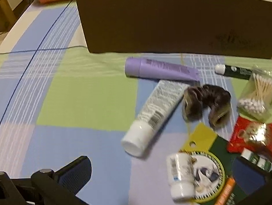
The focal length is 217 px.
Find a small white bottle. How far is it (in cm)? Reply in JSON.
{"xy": [180, 176], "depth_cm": 21.1}
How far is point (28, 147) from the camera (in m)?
0.25
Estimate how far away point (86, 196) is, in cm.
21.9
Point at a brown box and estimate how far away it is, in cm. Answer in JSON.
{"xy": [184, 16], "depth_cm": 30.4}
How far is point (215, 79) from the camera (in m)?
0.33
